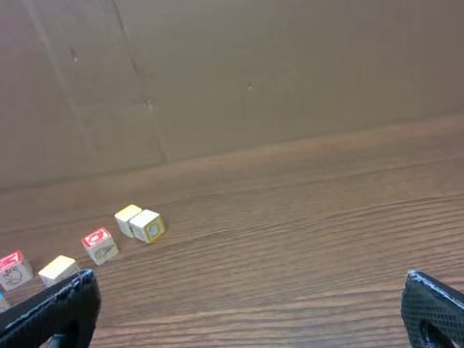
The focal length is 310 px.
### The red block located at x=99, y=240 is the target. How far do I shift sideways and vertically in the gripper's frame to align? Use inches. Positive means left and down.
[7.4, 6.6]

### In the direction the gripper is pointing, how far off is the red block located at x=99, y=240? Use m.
0.247

